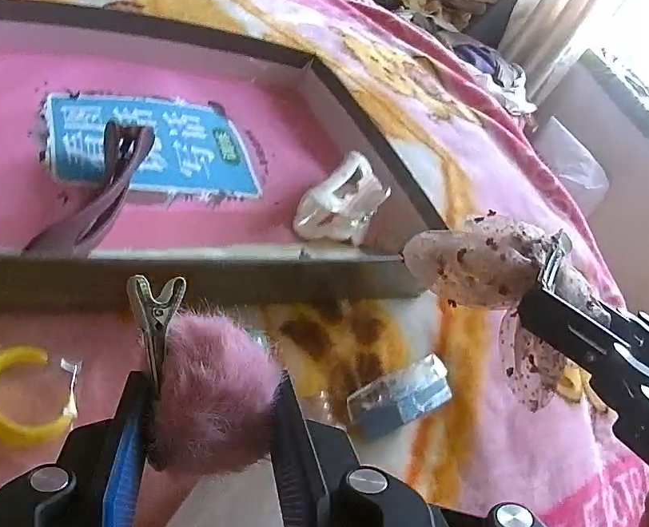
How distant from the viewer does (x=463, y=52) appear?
1463 mm

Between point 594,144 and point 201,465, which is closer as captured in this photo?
point 201,465

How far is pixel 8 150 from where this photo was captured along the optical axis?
209 mm

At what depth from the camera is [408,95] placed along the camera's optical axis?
576 mm

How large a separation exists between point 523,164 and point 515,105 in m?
0.917

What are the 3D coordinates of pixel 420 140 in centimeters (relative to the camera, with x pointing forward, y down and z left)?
(48.9, -12.4, -10.1)

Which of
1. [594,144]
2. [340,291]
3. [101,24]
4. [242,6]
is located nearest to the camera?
[340,291]

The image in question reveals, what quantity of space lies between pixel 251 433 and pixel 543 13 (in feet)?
6.512

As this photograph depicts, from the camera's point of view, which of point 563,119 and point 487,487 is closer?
point 487,487

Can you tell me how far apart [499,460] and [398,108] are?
1.217ft

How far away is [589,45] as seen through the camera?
5.197 feet

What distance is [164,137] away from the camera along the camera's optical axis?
0.275 m

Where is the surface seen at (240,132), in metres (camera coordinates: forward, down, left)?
(0.318, -0.088, 0.054)

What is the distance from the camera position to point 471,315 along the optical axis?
33.1cm

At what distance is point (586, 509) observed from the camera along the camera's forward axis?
0.292 meters

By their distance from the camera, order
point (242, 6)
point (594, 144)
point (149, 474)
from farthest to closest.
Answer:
point (594, 144)
point (242, 6)
point (149, 474)

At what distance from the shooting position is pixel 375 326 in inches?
10.81

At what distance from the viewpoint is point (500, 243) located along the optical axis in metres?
0.208

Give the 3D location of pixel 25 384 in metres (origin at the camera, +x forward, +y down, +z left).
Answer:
(0.152, 0.045, 0.107)

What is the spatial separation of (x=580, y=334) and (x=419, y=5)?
181.5 centimetres

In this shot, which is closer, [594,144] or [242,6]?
[242,6]

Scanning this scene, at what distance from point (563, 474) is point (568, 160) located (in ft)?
5.087

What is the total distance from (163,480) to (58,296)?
8.1 centimetres
